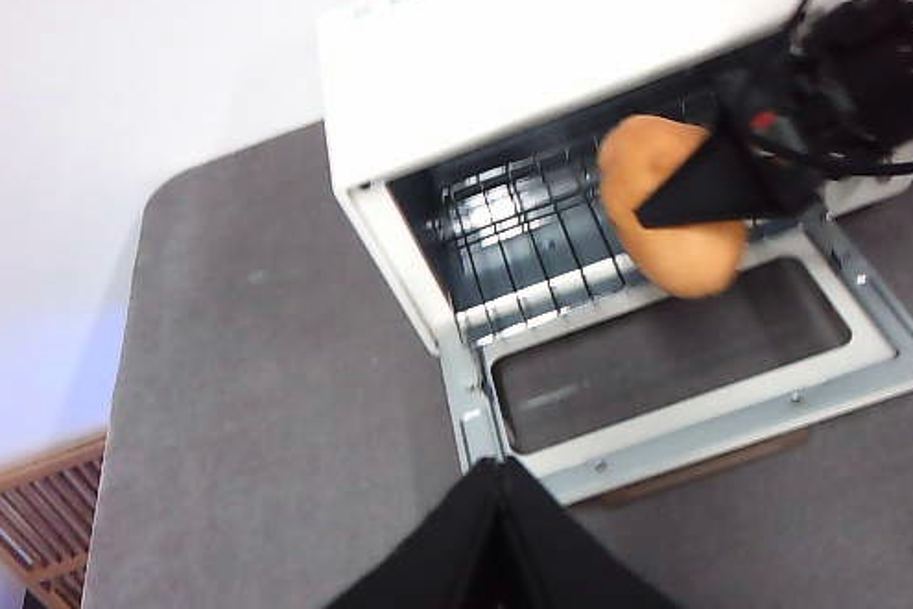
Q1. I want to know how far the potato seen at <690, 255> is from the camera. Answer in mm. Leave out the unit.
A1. 479

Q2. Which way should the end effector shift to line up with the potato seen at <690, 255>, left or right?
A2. right

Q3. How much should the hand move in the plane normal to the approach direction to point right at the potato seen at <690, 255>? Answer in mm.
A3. right: 109; down: 65

